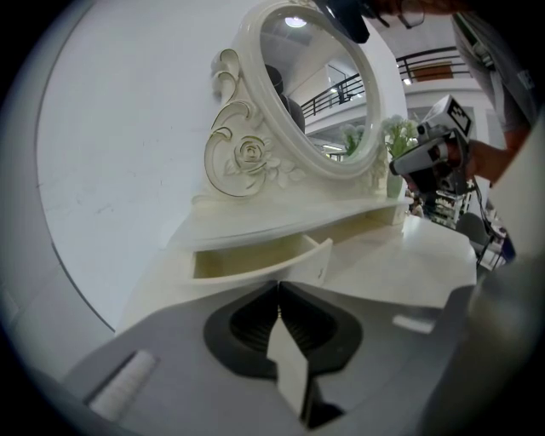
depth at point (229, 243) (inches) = 5
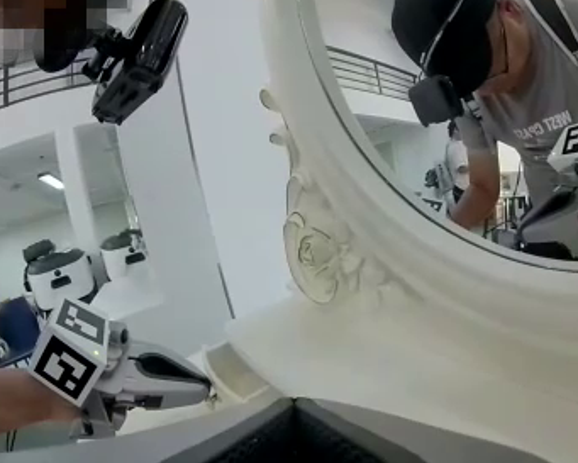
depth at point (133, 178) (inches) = 33
